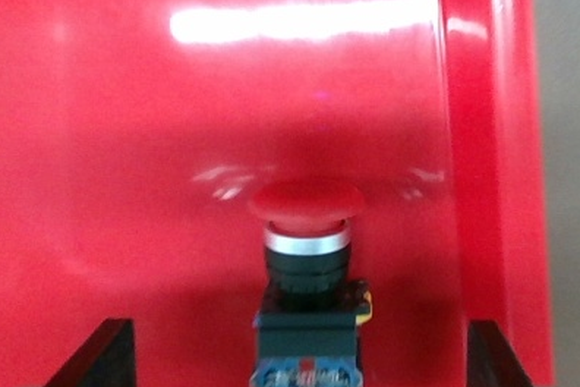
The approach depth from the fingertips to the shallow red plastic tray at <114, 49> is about 4.6 centimeters.
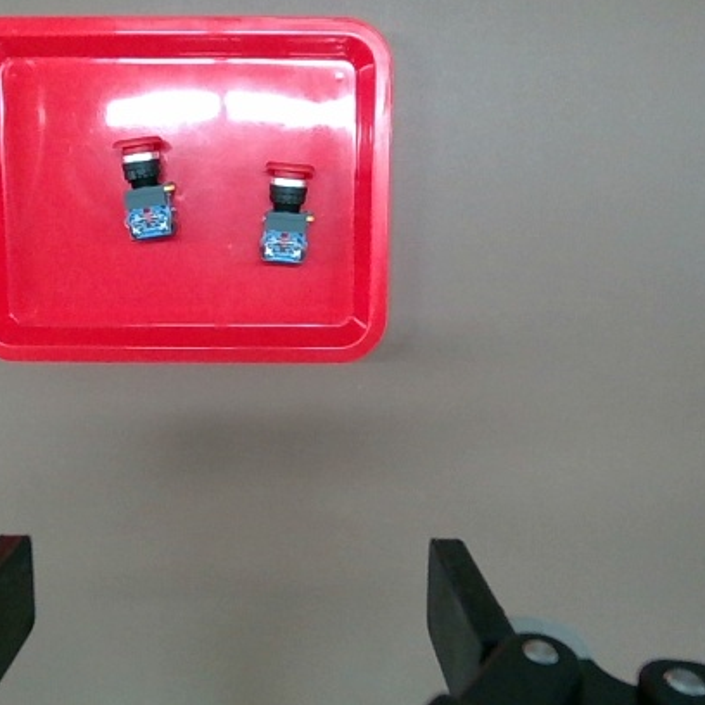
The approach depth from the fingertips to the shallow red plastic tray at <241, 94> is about 38.5 centimeters.
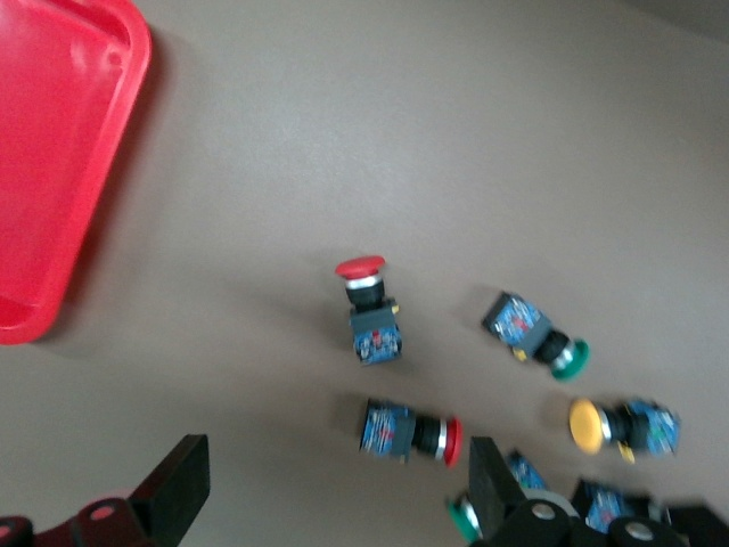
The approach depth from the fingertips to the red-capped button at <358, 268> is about 16.4 centimeters.
